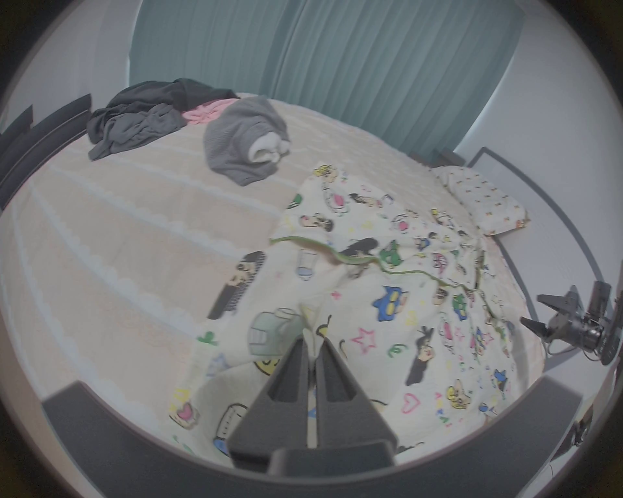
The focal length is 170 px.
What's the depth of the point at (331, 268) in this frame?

Roughly 17.5 centimeters.

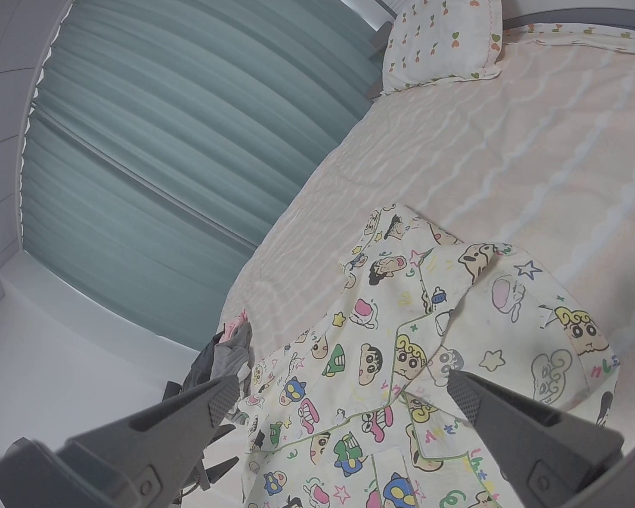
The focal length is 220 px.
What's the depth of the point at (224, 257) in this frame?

Roughly 174.2 centimeters.

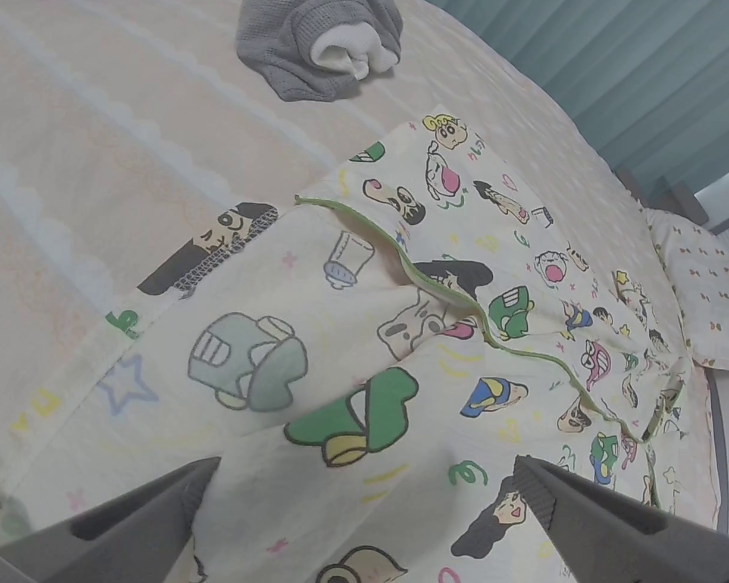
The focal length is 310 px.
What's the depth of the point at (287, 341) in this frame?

Roughly 12.7 centimeters.

